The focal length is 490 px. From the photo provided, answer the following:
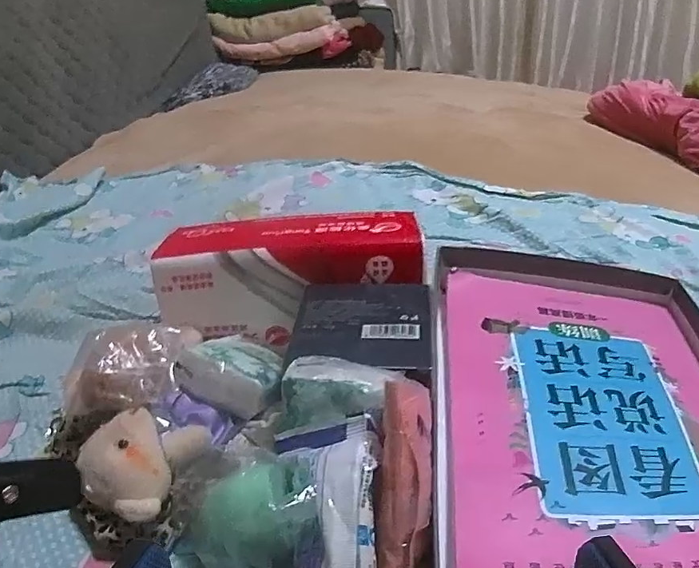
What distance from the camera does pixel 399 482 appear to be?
0.176m

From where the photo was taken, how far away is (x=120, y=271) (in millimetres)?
440

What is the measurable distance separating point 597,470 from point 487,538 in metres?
0.082

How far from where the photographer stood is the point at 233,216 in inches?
21.14

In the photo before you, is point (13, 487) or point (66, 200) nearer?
point (13, 487)

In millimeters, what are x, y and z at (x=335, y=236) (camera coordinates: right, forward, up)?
(-9, 304, 30)

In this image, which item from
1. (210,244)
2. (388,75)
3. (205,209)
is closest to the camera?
(210,244)

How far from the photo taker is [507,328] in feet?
1.127

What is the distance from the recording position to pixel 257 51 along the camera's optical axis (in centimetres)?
177.2

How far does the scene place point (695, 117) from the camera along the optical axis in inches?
32.23

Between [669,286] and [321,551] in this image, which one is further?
[669,286]

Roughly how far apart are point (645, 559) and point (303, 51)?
1.946m

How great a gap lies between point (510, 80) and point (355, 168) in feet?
7.797

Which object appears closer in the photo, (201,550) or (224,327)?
(201,550)

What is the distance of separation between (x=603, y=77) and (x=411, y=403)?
304.7cm

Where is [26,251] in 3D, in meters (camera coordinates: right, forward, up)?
(-0.391, 0.512, 0.063)

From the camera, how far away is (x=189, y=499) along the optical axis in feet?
0.666

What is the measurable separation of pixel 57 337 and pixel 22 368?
0.048 meters

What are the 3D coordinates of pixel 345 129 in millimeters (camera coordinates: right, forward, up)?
(-10, 876, 285)

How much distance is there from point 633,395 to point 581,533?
0.123m

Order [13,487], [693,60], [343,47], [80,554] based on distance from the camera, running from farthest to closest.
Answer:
[693,60], [343,47], [80,554], [13,487]

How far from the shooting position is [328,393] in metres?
0.208

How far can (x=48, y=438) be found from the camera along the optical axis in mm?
266
